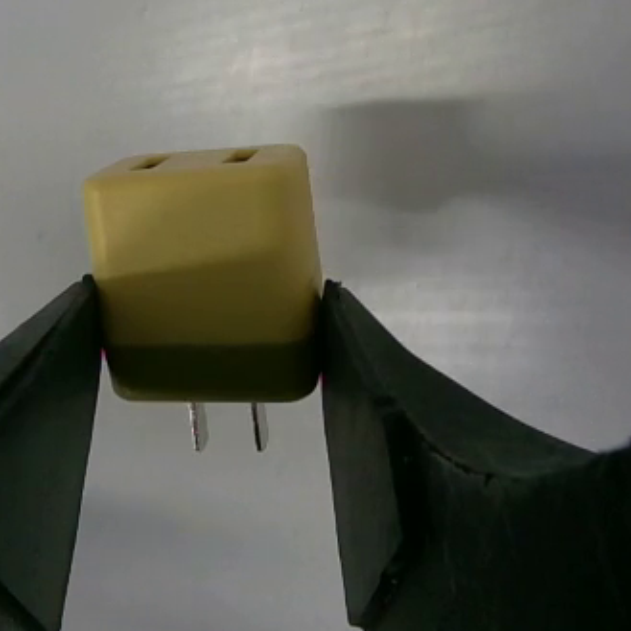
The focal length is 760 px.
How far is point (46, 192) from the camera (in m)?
0.240
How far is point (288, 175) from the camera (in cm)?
12.8
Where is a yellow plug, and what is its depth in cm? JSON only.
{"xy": [204, 234], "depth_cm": 13.0}
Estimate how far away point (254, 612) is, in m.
0.243
